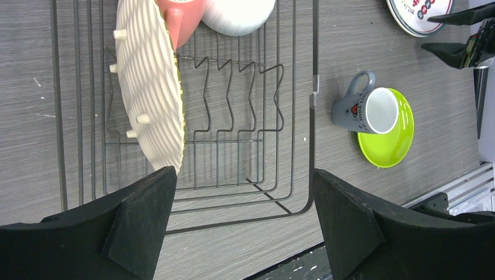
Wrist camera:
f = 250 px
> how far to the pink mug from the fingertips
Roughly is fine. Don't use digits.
One hundred sixty-seven millimetres.
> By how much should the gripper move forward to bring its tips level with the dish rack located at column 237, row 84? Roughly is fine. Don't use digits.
Two hundred twenty-two millimetres.
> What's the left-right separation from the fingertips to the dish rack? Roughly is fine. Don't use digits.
Ten millimetres left.
